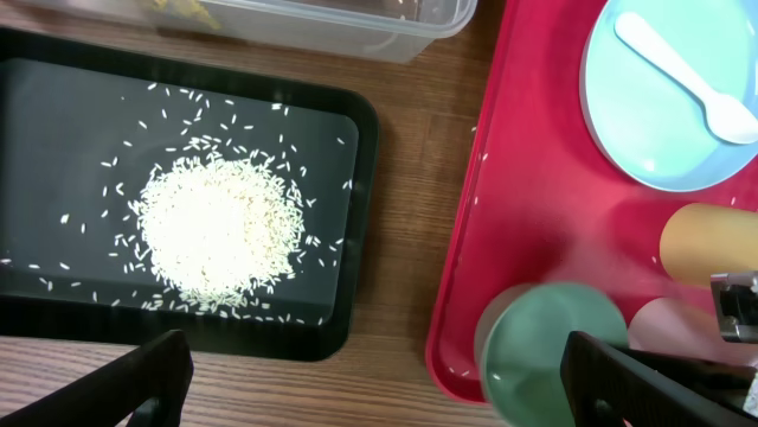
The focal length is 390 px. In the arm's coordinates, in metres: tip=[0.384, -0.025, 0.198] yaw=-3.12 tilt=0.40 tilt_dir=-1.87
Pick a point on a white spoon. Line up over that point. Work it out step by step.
White spoon: at (732, 123)
Spot straight below the gripper: (343, 236)
Error right in the picture ~ 0.329 m
Error up in the picture ~ 0.096 m
Picture right, in the arm's axes = (cos(yaw), sin(yaw)) = (cos(-3.12), sin(-3.12)) = (-1.000, -0.022)
Picture up, in the arm's axes = (-sin(yaw), cos(yaw)) = (0.022, -1.000)
Move = error right * picture right + error up * picture up = 0.329 * (-1.000, -0.022) + 0.096 * (0.022, -1.000) = (-0.327, -0.103) m
Target = tip + move = (0.384, -0.025) + (-0.327, -0.103) = (0.057, -0.128) m
Length of the move = sqrt((-0.327)**2 + (-0.103)**2) = 0.343 m
Lined up before the move (within 0.02 m)? 0.343 >= 0.02, so no
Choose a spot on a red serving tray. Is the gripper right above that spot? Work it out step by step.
Red serving tray: at (559, 221)
Spot straight below the gripper: (343, 236)
Error right in the picture ~ 0.181 m
Error up in the picture ~ 0.012 m
Picture right, in the arm's axes = (cos(yaw), sin(yaw)) = (cos(-3.12), sin(-3.12)) = (-1.000, -0.022)
Picture up, in the arm's axes = (-sin(yaw), cos(yaw)) = (0.022, -1.000)
Move = error right * picture right + error up * picture up = 0.181 * (-1.000, -0.022) + 0.012 * (0.022, -1.000) = (-0.181, -0.016) m
Target = tip + move = (0.384, -0.025) + (-0.181, -0.016) = (0.203, -0.041) m
Length of the move = sqrt((-0.181)**2 + (-0.016)**2) = 0.182 m
Lined up (within 0.02 m)? 0.182 >= 0.02, so no
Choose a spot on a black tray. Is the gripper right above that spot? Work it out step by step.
Black tray: at (90, 78)
Spot straight below the gripper: (343, 236)
Error right in the picture ~ -0.175 m
Error up in the picture ~ 0.112 m
Picture right, in the arm's axes = (cos(yaw), sin(yaw)) = (cos(-3.12), sin(-3.12)) = (-1.000, -0.022)
Picture up, in the arm's axes = (-sin(yaw), cos(yaw)) = (0.022, -1.000)
Move = error right * picture right + error up * picture up = -0.175 * (-1.000, -0.022) + 0.112 * (0.022, -1.000) = (0.177, -0.108) m
Target = tip + move = (0.384, -0.025) + (0.177, -0.108) = (0.561, -0.133) m
Length of the move = sqrt(0.177**2 + (-0.108)**2) = 0.207 m
Lined up (within 0.02 m)? 0.207 >= 0.02, so no
